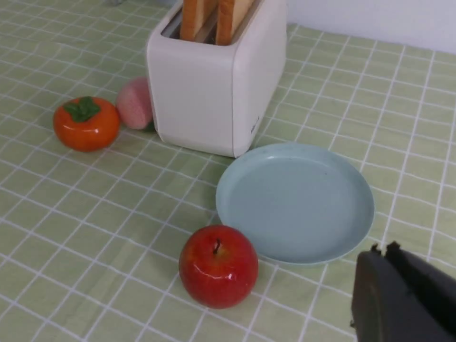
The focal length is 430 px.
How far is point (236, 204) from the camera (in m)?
0.542
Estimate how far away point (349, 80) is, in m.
0.706
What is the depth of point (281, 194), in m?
0.546
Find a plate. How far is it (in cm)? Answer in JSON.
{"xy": [295, 200], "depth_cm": 53.9}
